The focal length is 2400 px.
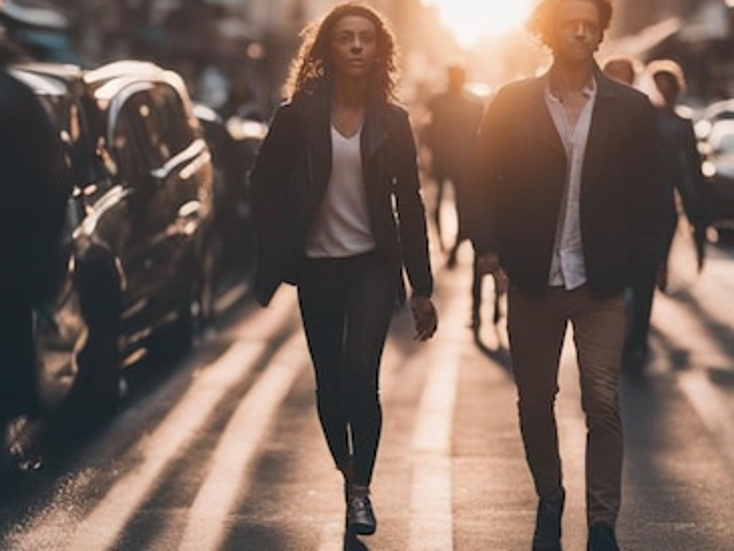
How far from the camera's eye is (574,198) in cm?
771

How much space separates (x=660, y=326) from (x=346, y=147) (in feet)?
28.7

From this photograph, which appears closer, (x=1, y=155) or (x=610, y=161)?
(x=1, y=155)

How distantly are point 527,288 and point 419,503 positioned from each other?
1.64 metres

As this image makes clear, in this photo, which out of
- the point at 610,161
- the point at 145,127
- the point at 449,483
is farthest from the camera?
the point at 145,127

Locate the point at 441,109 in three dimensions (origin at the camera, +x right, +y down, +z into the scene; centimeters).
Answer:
(57, -126, 1826)

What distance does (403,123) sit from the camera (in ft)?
26.4

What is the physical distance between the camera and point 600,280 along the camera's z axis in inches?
300

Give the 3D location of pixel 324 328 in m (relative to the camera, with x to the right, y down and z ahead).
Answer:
(-0.14, 0.18, 8.12)

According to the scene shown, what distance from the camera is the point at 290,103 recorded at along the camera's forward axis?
26.5 ft

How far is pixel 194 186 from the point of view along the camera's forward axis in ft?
47.7

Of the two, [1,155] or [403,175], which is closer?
[1,155]

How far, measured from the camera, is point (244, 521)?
8.71m

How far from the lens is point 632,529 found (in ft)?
28.2

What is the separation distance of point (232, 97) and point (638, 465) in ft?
67.1

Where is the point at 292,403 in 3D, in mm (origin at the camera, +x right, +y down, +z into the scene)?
(-379, 651, 12264)

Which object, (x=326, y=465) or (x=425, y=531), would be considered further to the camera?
(x=326, y=465)

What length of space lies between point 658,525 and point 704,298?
10459mm

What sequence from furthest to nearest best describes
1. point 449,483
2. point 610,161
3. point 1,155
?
point 449,483
point 610,161
point 1,155

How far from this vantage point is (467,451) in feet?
34.7

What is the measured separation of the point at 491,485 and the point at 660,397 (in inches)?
125

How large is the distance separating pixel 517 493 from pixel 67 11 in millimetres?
41987

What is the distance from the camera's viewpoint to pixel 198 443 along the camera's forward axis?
1077 cm
